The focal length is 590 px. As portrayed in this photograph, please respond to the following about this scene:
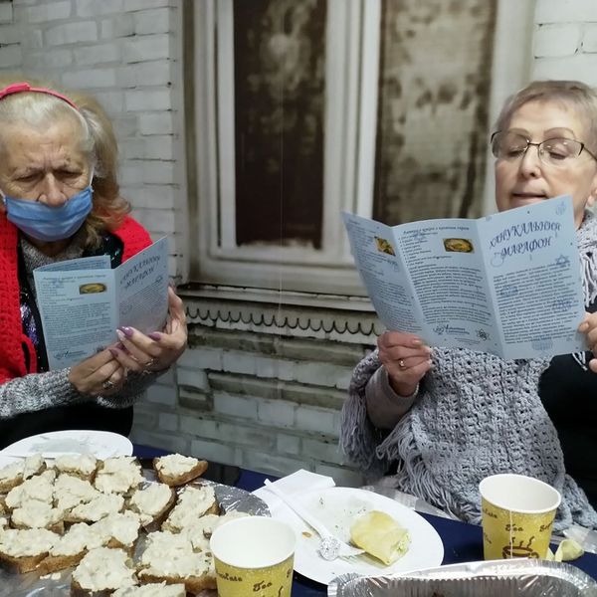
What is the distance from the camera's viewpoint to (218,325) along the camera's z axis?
2174 millimetres

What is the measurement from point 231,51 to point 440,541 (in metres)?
1.64

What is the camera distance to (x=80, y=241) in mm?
1682

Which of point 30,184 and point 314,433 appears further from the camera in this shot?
point 314,433

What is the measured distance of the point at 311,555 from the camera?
91 centimetres

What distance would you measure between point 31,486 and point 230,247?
1194 millimetres

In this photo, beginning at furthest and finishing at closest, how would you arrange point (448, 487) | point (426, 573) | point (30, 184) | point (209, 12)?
point (209, 12)
point (30, 184)
point (448, 487)
point (426, 573)

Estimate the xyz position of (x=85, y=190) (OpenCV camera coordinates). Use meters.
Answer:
(-0.57, -0.29, 1.58)

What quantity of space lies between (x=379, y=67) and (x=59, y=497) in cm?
145

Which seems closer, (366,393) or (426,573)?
(426,573)

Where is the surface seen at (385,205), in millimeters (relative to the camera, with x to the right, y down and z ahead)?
(276, -295, 1862)

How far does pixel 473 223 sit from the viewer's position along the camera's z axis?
0.94 meters

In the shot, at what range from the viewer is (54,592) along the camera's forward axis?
85 cm

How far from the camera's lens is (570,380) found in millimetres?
1216

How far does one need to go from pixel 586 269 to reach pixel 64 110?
52.5 inches

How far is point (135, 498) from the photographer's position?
1.04 metres

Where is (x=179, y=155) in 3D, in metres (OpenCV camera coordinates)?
(-0.42, -0.51, 2.09)

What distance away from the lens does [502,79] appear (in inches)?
65.6

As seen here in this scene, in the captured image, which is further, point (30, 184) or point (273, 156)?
point (273, 156)

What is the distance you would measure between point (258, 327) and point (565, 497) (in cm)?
118

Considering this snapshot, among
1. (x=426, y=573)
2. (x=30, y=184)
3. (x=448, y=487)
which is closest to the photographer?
(x=426, y=573)

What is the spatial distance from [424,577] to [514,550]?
0.16 meters

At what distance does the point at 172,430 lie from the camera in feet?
7.75
